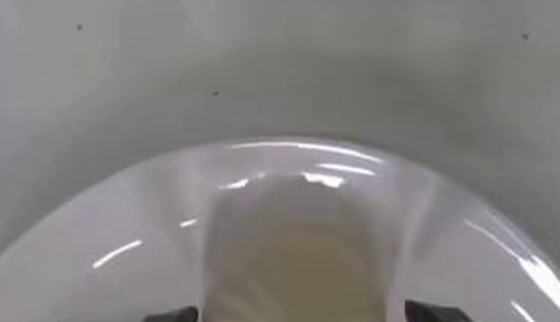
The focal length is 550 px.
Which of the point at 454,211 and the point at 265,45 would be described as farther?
the point at 265,45

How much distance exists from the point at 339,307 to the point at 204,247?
2.60 inches

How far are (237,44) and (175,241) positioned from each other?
0.317ft

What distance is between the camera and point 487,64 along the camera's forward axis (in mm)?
270

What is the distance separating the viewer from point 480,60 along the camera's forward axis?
0.270m

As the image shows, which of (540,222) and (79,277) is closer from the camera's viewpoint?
(79,277)

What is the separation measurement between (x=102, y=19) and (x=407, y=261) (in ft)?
0.588

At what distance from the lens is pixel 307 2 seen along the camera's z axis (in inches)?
10.56

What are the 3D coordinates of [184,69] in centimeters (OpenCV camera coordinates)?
(-4.5, -4.2, 26.1)

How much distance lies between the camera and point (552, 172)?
26.6 centimetres

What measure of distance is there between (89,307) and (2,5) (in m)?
0.144

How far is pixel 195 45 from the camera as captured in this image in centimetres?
26.3

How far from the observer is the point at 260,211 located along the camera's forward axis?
240 mm

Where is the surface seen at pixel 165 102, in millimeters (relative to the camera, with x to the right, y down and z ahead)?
(-53, -27, 259)

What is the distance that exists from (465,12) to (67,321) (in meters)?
0.234

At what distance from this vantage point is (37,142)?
0.829 feet

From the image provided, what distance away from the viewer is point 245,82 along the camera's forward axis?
262 millimetres

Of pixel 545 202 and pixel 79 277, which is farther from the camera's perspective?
pixel 545 202

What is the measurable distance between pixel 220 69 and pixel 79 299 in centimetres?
12.1

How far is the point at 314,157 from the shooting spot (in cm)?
23.6

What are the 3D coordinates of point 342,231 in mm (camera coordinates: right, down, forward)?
(28, 31, 242)
